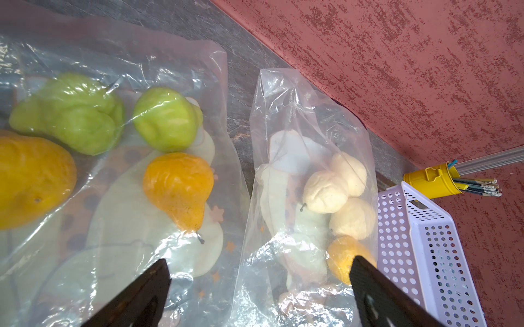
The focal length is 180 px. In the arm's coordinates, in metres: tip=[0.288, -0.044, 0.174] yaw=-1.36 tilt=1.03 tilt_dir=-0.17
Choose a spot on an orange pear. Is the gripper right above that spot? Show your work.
Orange pear: pixel (178, 186)
Where the gripper would land: (189, 261)
Offset right in the picture ≈ -0.034 m
Offset up in the picture ≈ 0.067 m
Picture right, in the arm's axes = (cos(yaw), sin(yaw)) = (cos(-1.36), sin(-1.36)) = (0.209, -0.978)
Picture up, in the arm's axes = (-sin(yaw), cos(yaw)) = (0.978, 0.209)
Move = offset right * picture right + offset up * picture up = -0.034 * (0.209, -0.978) + 0.067 * (0.978, 0.209) = (0.058, 0.047) m
Target = tip + move = (0.288, -0.044) + (0.058, 0.047) = (0.346, 0.003) m
Length of the move = sqrt(0.058^2 + 0.047^2) = 0.075 m
Lined up (within 0.02 m)? 0.075 >= 0.02, so no
